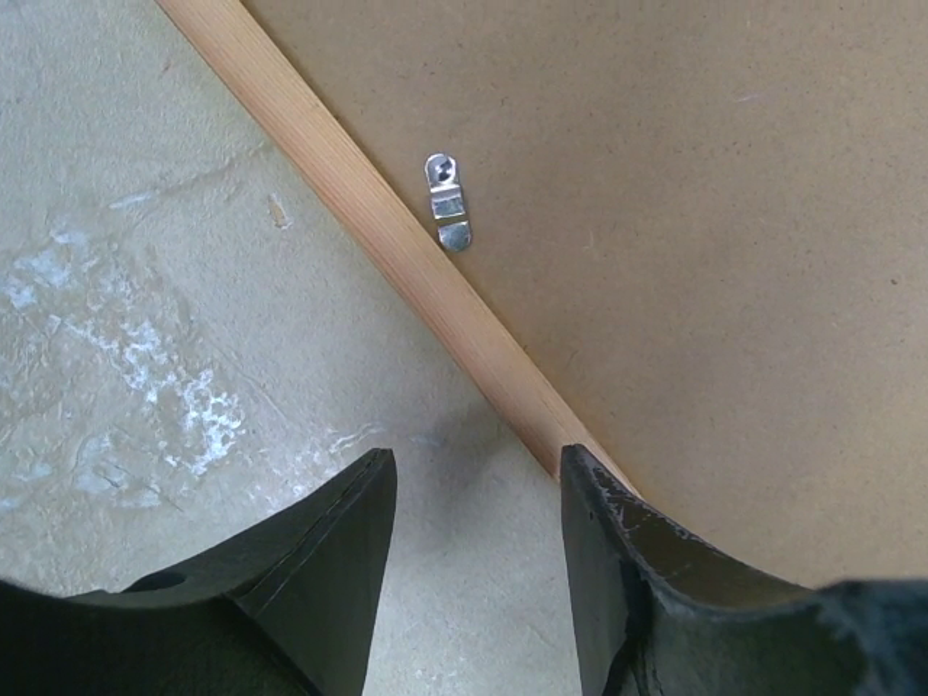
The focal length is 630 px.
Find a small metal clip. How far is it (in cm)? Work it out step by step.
Location: (440, 166)
Edge pixels: (437, 153), (457, 252)
Size in the image = √((457 - 437)² + (252 - 153)²) = 101 px
True size ≈ 2.6 cm
Depth = focal length · true size / size in the image = 630 · 2.6 / 101 = 16.2 cm
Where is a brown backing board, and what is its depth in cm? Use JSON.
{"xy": [789, 260], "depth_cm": 17.6}
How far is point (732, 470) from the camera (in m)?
0.18
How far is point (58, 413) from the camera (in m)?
0.16
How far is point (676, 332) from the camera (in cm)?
17.6
